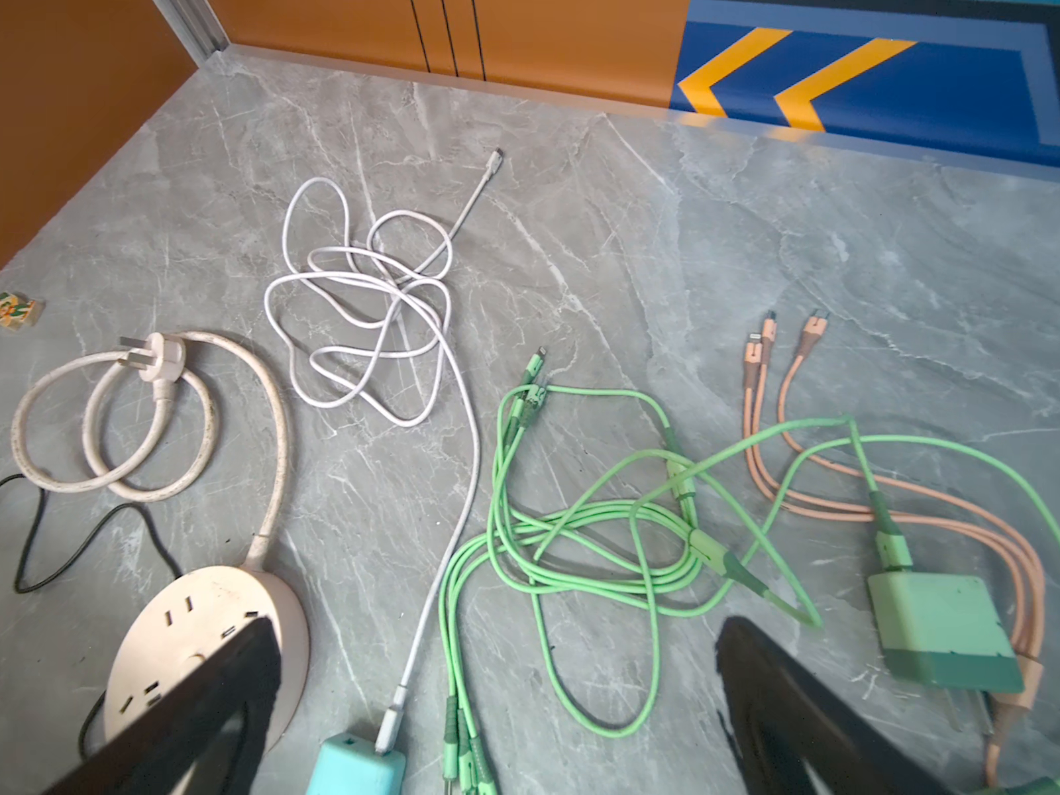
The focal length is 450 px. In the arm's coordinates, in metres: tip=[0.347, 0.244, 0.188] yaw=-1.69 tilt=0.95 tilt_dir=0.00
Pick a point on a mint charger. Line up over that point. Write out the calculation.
Mint charger: pixel (940, 636)
Going straight down, the gripper lands at: (543, 632)
Gap right in the picture ≈ 0.185 m
Gap up in the picture ≈ -0.003 m
Picture right, in the arm's axes = (cos(yaw), sin(yaw)) = (cos(-1.69), sin(-1.69)) = (-0.119, -0.993)
Picture up, in the arm's axes = (-sin(yaw), cos(yaw)) = (0.993, -0.119)
Move = gap right × picture right + gap up × picture up = 0.185 × (-0.119, -0.993) + (-0.003) × (0.993, -0.119) = (-0.025, -0.183) m
Target = tip + move = (0.347, 0.244) + (-0.025, -0.183) = (0.322, 0.061) m
Length of the move = √((-0.025)² + (-0.183)²) = 0.185 m
Lined up already (within 0.02 m)? 0.185 ≥ 0.02, so no
